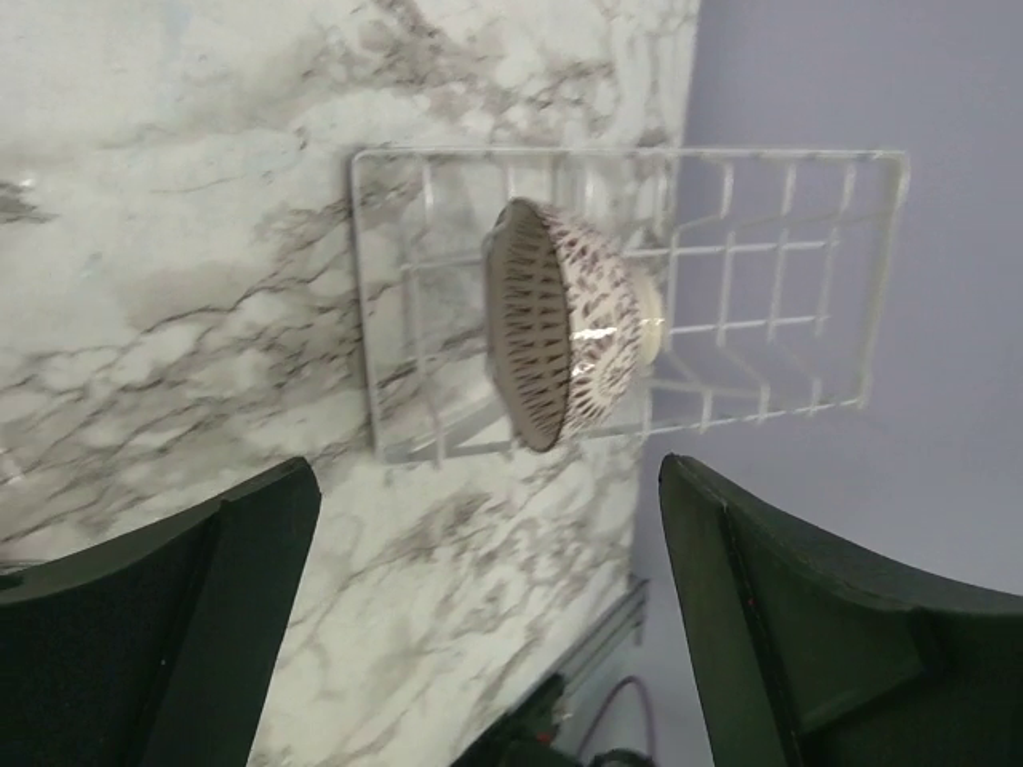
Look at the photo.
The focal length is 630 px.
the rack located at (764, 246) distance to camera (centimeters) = 63.3
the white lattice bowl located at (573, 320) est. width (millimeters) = 78
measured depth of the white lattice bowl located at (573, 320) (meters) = 0.233
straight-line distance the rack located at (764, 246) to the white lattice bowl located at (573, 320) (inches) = 18.8
